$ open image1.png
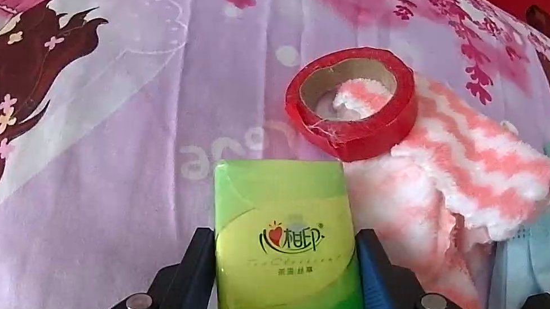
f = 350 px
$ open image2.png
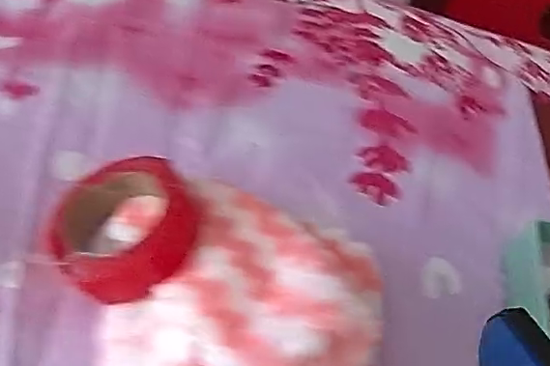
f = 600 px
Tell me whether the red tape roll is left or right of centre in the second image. left
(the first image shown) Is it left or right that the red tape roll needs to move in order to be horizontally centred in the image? left
